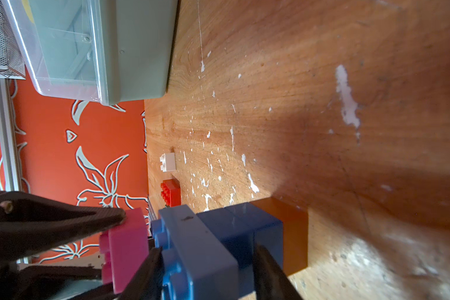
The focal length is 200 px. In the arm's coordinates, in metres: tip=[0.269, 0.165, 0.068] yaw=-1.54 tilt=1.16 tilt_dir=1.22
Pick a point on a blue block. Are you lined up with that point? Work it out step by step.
Blue block: pixel (250, 229)
Going straight down, the gripper lands at: (275, 237)
Gap right in the picture: about 0.002 m
Gap up in the picture: about 0.010 m
Picture right, in the arm's axes = (cos(yaw), sin(yaw)) = (cos(-1.54), sin(-1.54)) = (0.031, -1.000)
Picture up, in the arm's axes = (-sin(yaw), cos(yaw)) = (1.000, 0.031)
Move = gap right * picture right + gap up * picture up = 0.002 * (0.031, -1.000) + 0.010 * (1.000, 0.031) = (0.010, -0.002) m
Goal = tip + move = (0.269, 0.165) + (0.010, -0.002) = (0.279, 0.163) m
Distance to move = sqrt(0.010^2 + (-0.002)^2) = 0.010 m
Lined up (within 0.02 m)? 0.010 < 0.02, so yes
